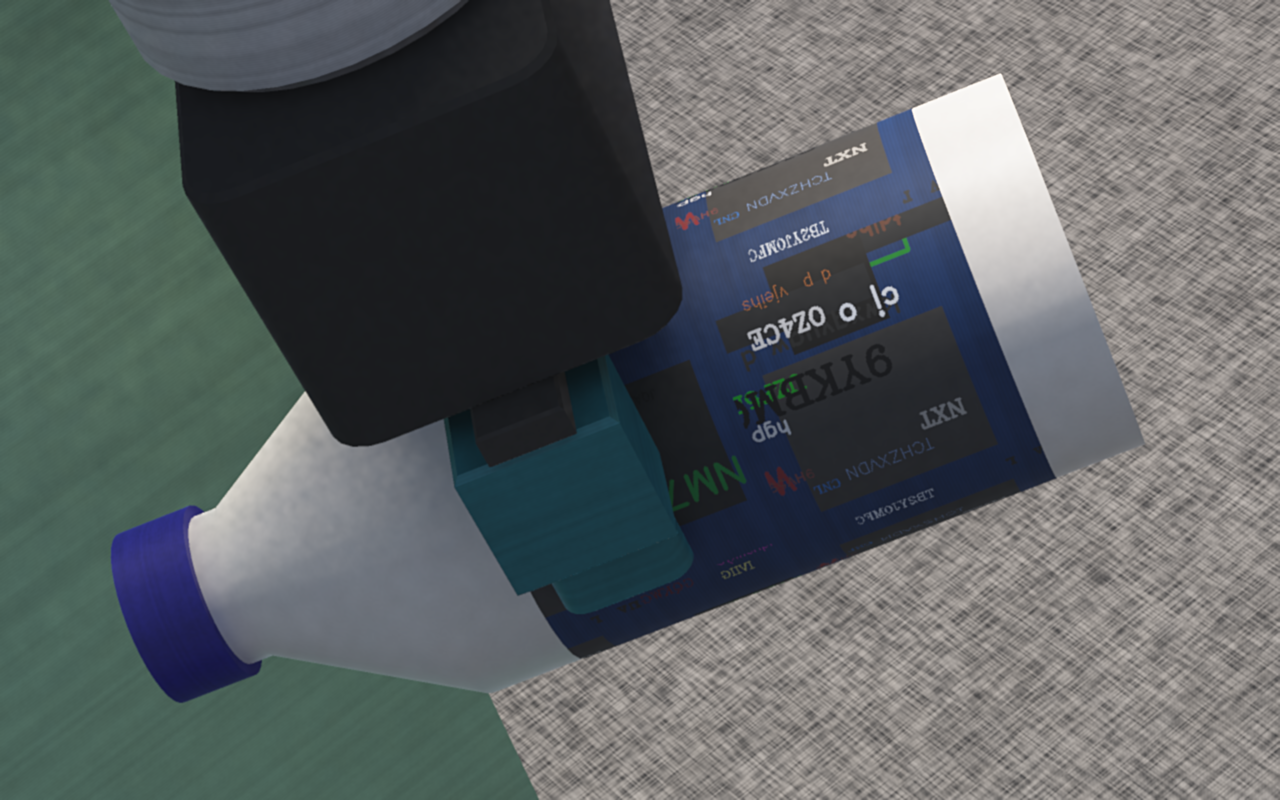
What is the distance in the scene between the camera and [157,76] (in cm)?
58.2

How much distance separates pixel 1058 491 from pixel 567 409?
1.38 meters

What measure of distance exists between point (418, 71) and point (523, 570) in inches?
3.18

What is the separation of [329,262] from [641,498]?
0.06m

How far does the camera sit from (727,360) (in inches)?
20.46

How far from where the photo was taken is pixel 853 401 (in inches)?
20.41

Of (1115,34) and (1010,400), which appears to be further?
(1115,34)

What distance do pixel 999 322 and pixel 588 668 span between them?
52.81 inches

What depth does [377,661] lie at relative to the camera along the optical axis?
0.55 m

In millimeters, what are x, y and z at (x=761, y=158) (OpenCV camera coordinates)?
(75, -149, 2113)

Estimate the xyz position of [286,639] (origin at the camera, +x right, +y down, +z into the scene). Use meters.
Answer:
(-0.057, 0.039, 0.550)

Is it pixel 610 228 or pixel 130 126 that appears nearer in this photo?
pixel 610 228

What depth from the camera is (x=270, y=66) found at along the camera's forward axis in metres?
0.46

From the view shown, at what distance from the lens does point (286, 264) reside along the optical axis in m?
0.47

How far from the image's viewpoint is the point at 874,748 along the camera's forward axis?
1747mm

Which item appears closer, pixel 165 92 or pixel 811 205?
pixel 811 205

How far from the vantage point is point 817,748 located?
5.768ft

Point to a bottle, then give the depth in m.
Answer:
(765, 405), 0.519 m
